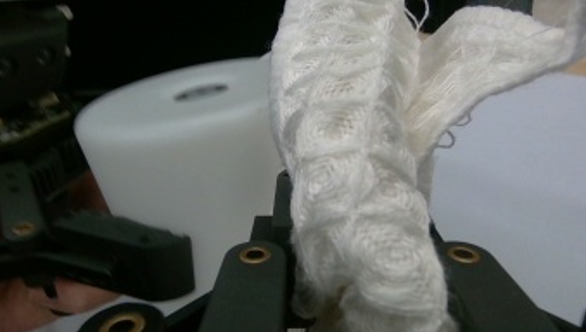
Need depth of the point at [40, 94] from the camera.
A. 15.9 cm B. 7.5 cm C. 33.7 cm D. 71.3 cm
A.
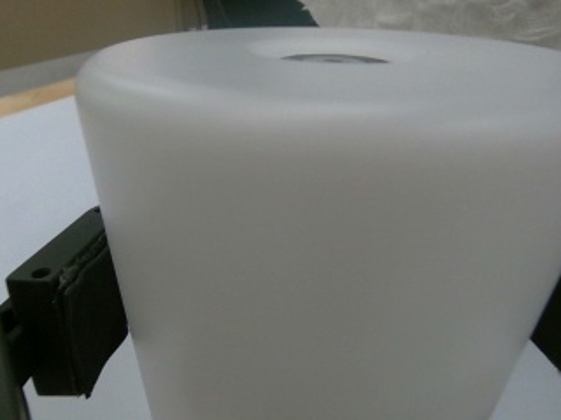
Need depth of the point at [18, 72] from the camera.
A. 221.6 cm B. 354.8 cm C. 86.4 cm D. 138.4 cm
D.
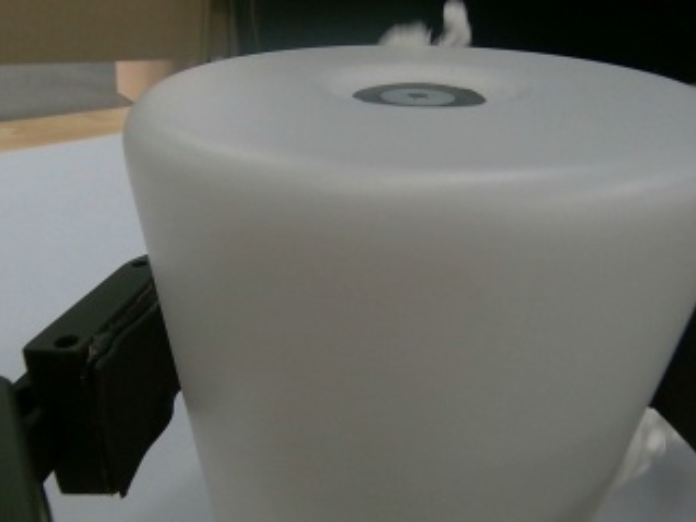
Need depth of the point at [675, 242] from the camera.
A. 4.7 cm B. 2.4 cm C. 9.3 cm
A.
